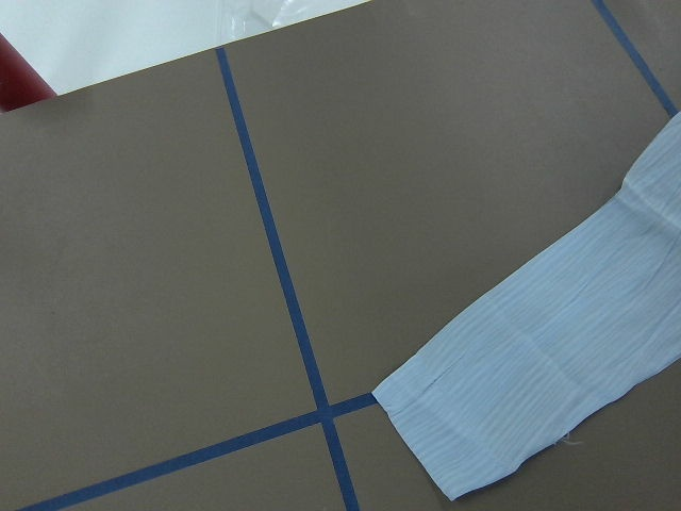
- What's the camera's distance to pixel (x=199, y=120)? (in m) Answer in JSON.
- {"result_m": 0.506}
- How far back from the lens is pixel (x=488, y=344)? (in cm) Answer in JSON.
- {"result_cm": 41.1}
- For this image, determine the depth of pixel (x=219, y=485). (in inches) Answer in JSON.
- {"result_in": 15.3}
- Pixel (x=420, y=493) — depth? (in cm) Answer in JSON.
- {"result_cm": 37.9}
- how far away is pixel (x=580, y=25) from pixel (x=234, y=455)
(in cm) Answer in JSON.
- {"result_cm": 53.5}
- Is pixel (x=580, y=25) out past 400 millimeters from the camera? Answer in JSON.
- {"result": true}
